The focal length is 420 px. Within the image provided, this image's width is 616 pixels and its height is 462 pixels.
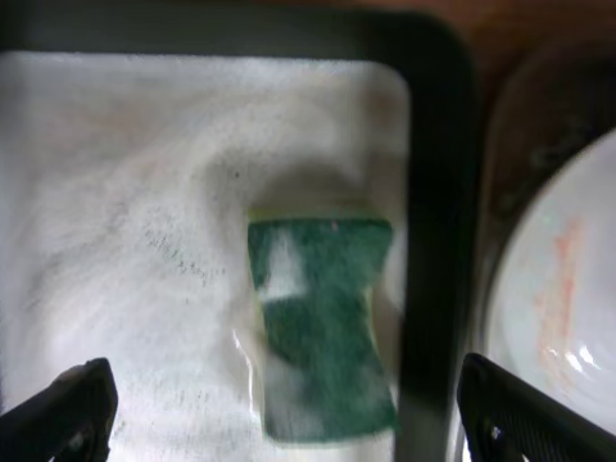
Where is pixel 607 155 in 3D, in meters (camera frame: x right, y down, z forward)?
(0.136, -0.034, 0.195)

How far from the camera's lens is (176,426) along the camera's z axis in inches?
7.30

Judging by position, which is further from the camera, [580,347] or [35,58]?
[580,347]

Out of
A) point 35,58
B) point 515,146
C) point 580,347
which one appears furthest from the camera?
point 580,347

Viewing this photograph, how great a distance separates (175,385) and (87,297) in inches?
2.14

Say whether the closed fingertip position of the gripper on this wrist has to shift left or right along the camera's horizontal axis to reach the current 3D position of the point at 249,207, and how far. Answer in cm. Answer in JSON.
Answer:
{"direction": "left", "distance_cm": 2.0}

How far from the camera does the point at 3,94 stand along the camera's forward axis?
15.6cm

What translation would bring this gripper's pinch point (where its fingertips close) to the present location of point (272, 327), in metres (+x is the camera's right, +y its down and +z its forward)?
(-0.008, 0.003, 0.064)

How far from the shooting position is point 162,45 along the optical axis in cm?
15.6

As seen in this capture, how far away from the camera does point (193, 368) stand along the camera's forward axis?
18.3 centimetres

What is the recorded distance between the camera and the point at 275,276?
151 millimetres

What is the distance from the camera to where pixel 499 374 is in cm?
8.2

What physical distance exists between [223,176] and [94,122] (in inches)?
2.18

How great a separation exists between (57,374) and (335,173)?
148mm

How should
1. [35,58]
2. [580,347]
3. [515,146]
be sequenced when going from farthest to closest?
[580,347]
[515,146]
[35,58]

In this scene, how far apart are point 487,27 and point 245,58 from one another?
10.4cm

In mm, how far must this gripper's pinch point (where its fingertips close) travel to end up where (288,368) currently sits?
68

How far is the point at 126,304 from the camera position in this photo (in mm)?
174

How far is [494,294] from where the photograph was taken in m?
0.198

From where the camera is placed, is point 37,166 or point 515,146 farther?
point 515,146

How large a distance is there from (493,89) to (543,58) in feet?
0.081

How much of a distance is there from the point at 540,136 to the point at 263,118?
0.123 meters

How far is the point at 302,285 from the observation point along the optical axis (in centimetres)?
15.2

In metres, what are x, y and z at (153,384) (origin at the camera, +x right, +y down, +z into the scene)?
(-0.069, 0.068, 0.181)

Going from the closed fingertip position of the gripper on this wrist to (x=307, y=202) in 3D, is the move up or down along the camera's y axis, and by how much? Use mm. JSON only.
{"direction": "up", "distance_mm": 46}

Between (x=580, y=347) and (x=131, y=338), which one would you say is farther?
(x=580, y=347)

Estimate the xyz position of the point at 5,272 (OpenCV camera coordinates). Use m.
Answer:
(-0.125, 0.017, 0.166)
